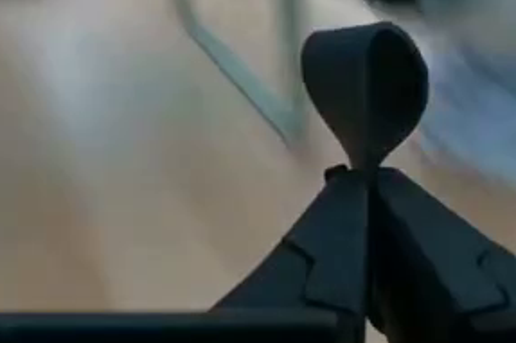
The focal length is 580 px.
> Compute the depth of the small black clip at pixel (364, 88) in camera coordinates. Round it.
approximately 11 centimeters
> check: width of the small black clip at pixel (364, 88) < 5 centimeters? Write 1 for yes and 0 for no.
1
